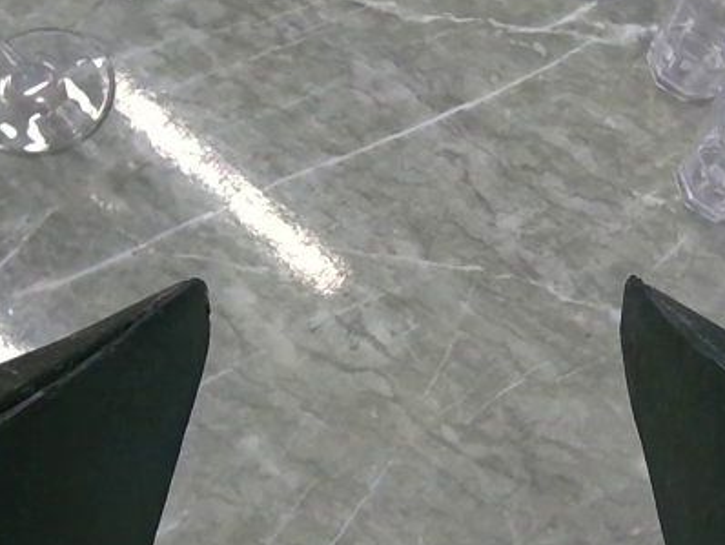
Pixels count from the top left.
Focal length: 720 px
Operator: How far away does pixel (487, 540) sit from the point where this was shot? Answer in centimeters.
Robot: 32.7 centimeters.
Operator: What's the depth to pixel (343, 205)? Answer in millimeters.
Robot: 369 millimeters.
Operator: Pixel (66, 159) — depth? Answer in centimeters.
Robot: 37.8 centimeters.
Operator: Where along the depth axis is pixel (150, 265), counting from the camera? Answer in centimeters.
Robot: 36.3 centimeters.
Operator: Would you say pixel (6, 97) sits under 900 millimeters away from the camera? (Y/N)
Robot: Y.
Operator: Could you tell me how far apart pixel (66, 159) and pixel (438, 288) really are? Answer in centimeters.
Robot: 20.1 centimeters.
